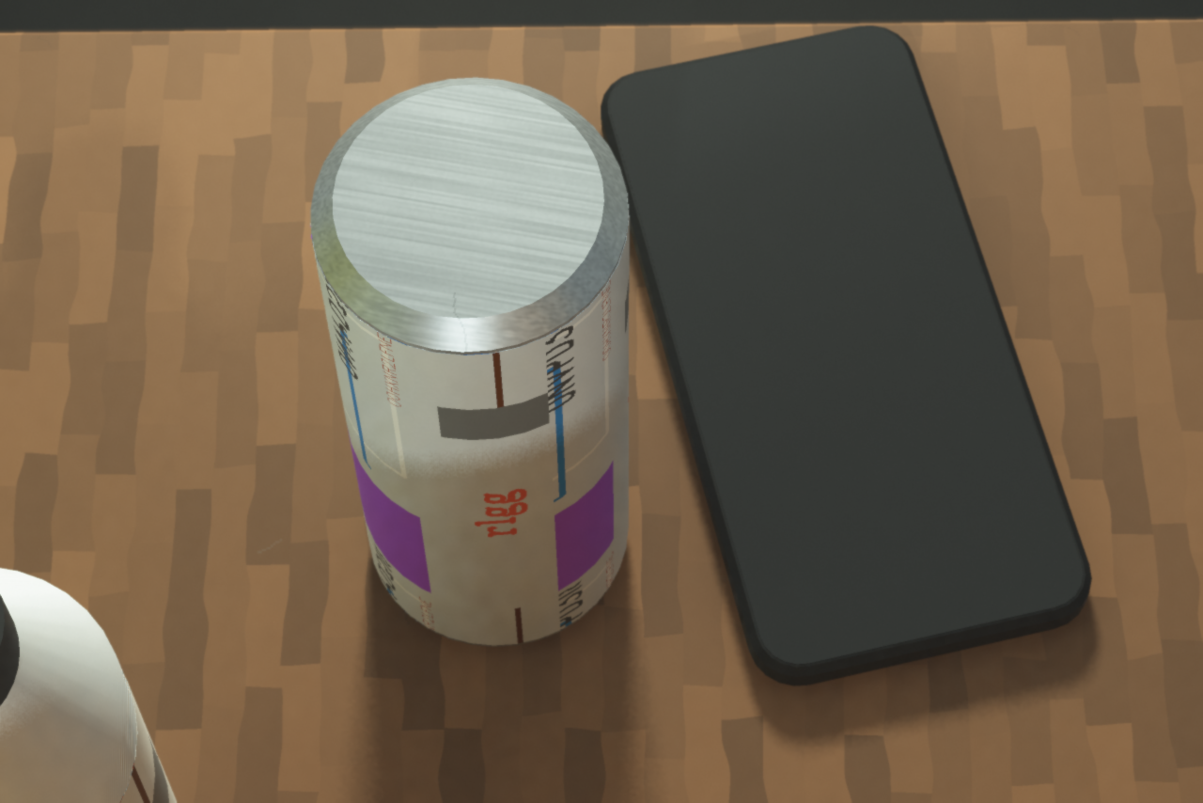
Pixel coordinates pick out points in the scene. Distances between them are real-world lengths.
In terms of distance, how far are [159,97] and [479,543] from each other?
163 millimetres

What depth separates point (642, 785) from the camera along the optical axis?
579 millimetres

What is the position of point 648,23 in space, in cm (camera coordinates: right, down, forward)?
(2.7, -22.3, 172.4)

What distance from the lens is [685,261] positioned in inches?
24.54

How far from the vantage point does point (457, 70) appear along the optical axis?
2.151 feet

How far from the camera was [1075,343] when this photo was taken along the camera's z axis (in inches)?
24.53

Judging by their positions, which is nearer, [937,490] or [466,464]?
[466,464]

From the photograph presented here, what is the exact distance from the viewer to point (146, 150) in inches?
25.46

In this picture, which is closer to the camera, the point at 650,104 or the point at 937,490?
the point at 937,490

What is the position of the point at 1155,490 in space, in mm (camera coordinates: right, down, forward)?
(115, 18, 607)

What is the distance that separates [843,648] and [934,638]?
0.018 meters

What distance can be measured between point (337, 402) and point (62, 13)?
1.166m

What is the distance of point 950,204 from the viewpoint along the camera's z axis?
0.629 metres

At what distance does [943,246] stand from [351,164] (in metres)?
0.178

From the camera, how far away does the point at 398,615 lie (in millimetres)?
596

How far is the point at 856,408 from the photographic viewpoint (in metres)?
0.607

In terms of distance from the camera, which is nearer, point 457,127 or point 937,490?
point 457,127

